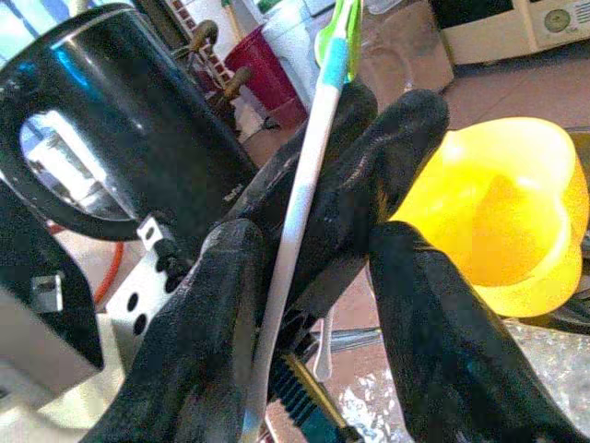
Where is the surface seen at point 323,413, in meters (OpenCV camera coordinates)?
(0.007, 0.047, 0.086)

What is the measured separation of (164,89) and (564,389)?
1.206 ft

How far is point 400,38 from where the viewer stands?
37.0 centimetres

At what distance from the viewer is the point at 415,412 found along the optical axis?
0.07 meters

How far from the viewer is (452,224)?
20.5 centimetres

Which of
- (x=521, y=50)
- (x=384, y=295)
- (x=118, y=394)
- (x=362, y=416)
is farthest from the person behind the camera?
(x=521, y=50)

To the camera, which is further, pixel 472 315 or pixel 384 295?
pixel 384 295

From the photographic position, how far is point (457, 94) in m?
0.40

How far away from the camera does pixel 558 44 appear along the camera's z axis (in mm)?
312

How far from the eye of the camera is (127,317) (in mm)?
115

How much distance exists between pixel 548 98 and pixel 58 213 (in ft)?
1.43

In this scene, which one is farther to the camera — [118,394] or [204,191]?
[204,191]

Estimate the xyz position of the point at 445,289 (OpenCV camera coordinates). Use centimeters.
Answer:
(2.7, 1.3, 6.5)

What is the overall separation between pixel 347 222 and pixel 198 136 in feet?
1.04

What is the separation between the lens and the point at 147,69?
0.35 meters

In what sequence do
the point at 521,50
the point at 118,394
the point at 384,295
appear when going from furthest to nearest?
the point at 521,50 → the point at 384,295 → the point at 118,394

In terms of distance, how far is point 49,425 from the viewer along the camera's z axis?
0.08 m

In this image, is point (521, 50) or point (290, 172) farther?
point (521, 50)

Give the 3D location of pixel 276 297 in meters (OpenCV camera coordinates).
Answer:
(-0.004, 0.020, 0.088)

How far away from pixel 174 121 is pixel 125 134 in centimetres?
4.7

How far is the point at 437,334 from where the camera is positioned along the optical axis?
6.0 cm

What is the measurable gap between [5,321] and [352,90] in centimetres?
9.9
